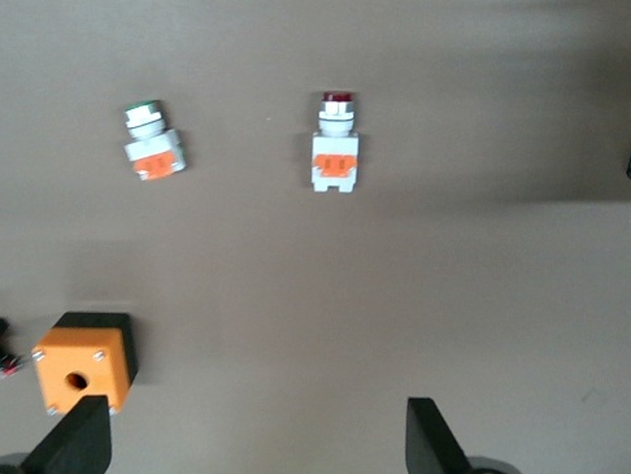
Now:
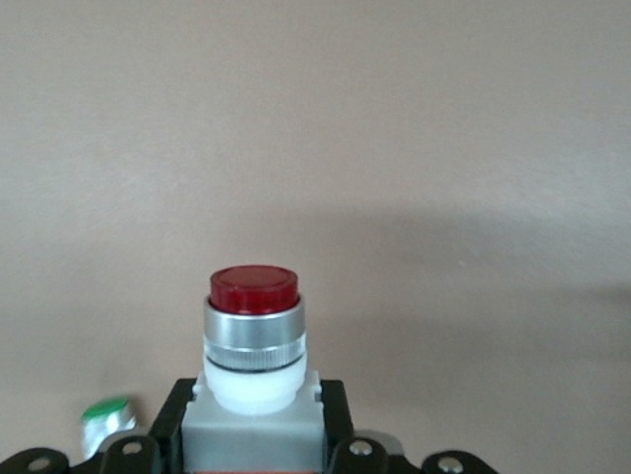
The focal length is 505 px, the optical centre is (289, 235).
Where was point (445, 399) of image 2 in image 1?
[372, 92]
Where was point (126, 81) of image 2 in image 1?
out of view
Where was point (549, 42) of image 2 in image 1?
out of view
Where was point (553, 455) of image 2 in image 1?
[449, 130]
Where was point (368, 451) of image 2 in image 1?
on the gripper
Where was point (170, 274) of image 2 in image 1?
[172, 8]
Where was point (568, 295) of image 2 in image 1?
[463, 7]
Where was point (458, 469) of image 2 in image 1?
on the gripper
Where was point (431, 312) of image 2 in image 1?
[360, 26]
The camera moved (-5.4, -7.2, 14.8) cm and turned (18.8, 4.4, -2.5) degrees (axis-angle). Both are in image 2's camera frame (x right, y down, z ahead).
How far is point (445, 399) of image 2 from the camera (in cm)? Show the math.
Same point in image 1: (372, 92)
Lens distortion: small
Corrected for the turn = (372, 92) rotated by (-18.8, -4.4, 2.5) degrees = (332, 265)
Disparity in y = 265 - 399 = -134 px
Pixels from centre = 265 - 235 = 30 px
Depth = (focal length * move down - pixels from centre * move ahead) / disparity = (505 * (-7.2) - 30 * 14.8) / (-134) = (-3636 - 444) / (-134) = -4080 / (-134) = 30.4 cm
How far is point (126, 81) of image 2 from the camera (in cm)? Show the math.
Same point in image 1: out of view, so can't triangulate
Depth by eye: about 28.2 cm
